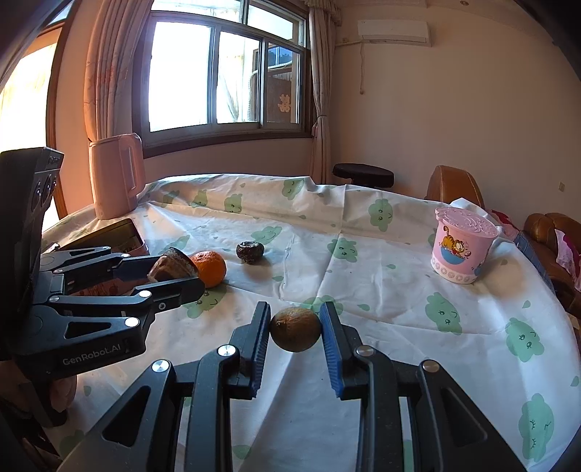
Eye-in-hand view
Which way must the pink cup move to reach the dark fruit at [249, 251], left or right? left
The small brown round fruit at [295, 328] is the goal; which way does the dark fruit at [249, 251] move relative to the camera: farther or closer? closer
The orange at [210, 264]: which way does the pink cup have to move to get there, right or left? left
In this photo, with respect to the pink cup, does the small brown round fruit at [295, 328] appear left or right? left
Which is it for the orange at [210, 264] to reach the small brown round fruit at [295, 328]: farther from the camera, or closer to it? closer
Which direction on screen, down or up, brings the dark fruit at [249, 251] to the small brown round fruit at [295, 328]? down
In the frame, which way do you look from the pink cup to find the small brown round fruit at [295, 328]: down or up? down
